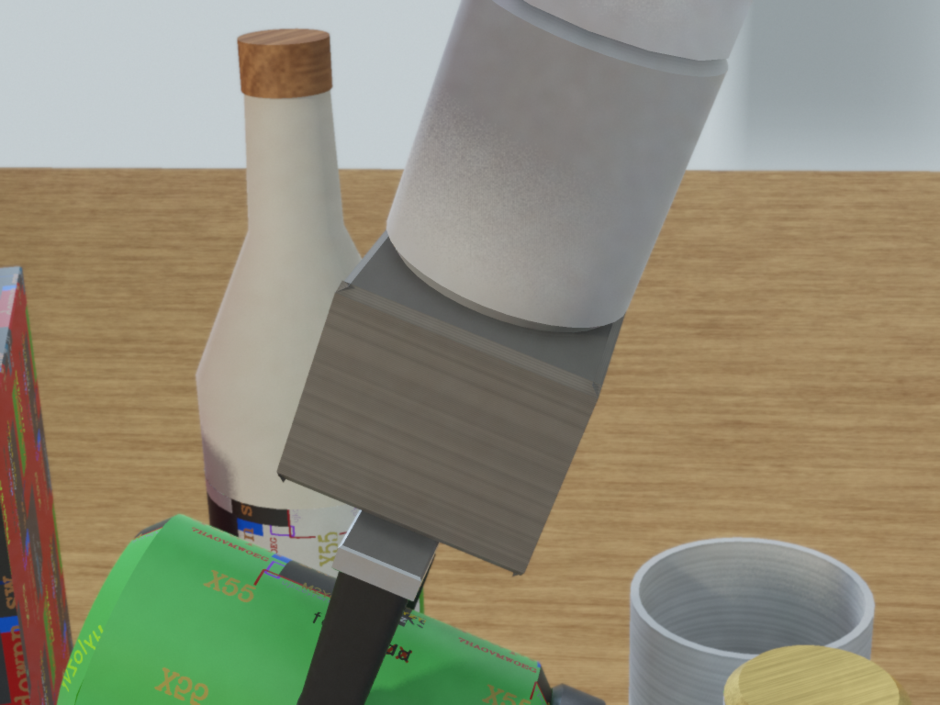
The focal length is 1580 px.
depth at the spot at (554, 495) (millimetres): 312
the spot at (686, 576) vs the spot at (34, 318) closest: spot at (686, 576)
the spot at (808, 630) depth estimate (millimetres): 604
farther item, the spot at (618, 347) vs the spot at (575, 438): spot at (618, 347)
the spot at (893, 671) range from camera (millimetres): 2319
